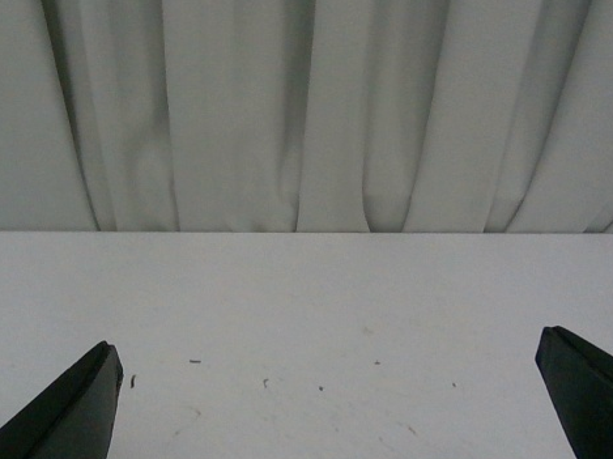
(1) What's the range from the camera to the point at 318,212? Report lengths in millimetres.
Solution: 592 millimetres.
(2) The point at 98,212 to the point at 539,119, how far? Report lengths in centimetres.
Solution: 48.9 centimetres.
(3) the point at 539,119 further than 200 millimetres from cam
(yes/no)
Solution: Yes.
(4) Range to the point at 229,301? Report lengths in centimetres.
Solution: 51.9 centimetres.
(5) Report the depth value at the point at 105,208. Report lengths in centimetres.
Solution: 59.0 centimetres.
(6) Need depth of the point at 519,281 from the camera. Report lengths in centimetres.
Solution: 56.7 centimetres.
